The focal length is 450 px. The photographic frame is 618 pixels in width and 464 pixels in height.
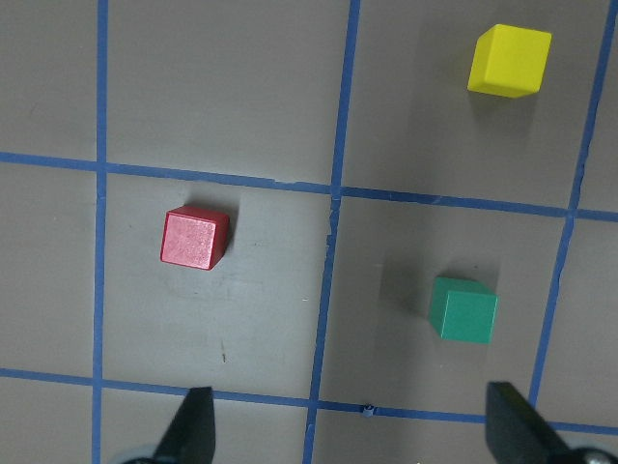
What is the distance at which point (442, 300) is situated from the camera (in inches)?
17.18

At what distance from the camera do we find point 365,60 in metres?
0.43

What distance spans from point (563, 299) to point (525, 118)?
0.19 m

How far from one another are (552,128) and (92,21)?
0.46 metres

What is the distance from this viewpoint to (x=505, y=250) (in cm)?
46.3

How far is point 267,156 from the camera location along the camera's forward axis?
449mm

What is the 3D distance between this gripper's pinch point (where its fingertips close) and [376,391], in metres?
0.36

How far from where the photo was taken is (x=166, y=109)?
1.448ft

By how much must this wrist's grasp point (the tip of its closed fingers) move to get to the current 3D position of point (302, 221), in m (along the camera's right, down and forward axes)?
(-0.022, -0.070, 0.300)

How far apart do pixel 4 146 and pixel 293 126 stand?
0.957 feet

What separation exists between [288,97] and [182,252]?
181 millimetres

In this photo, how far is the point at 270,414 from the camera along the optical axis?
0.50 meters

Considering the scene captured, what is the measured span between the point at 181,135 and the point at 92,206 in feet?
0.39

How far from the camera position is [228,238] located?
0.46 meters

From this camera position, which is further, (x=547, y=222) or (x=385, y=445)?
(x=385, y=445)

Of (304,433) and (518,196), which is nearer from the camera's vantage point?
(518,196)

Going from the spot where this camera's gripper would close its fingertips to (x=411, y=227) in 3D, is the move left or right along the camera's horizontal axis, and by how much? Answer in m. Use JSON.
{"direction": "right", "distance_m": 0.090}

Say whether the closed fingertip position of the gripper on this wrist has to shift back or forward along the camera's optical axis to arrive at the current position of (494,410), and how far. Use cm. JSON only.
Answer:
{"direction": "back", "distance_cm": 2.2}

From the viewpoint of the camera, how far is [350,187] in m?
0.45

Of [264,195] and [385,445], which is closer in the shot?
[264,195]

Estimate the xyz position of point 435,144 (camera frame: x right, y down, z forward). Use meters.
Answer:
(0.122, -0.089, 0.444)

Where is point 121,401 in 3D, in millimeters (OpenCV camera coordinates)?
(-212, 187, 498)

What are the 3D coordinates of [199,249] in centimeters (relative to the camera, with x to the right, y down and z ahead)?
(-10.4, 1.5, 41.5)

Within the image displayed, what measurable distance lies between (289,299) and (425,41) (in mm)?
290

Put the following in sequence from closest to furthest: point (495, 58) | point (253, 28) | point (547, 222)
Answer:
1. point (495, 58)
2. point (253, 28)
3. point (547, 222)

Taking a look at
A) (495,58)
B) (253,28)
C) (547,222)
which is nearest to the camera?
(495,58)

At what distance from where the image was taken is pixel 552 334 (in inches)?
18.85
